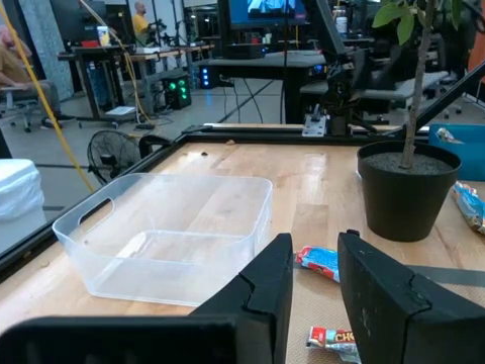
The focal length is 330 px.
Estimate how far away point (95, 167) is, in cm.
208.4
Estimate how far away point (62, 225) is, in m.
0.322
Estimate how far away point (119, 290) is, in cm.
32.9
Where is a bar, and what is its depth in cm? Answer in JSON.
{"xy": [319, 262], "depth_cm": 35.8}
